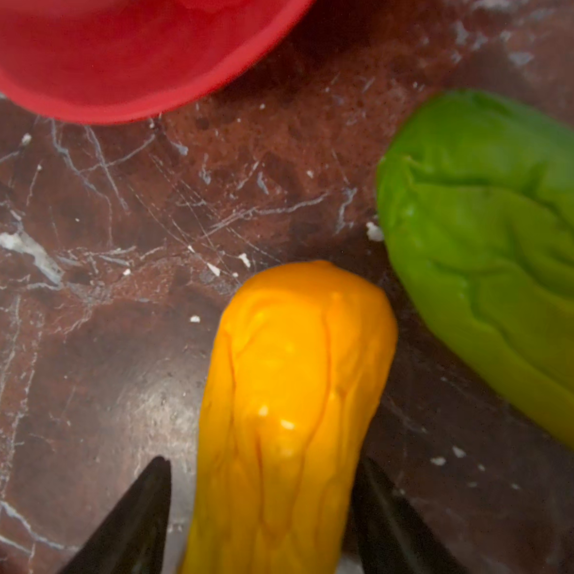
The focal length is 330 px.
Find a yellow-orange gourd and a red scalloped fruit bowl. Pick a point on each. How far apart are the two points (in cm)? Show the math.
Yellow-orange gourd: at (304, 346), depth ≈ 6.7 cm
Red scalloped fruit bowl: at (45, 51), depth ≈ 7.9 cm
Gap across the image ≈ 8.9 cm
Depth gap = 7.9 − 6.7 = 1.2 cm
Total distance = √(gap across the image² + depth gap²) = √(8.9² + 1.2²) = 9.0 cm
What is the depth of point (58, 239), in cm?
12.7
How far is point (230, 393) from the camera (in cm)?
7.1
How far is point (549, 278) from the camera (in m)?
0.05
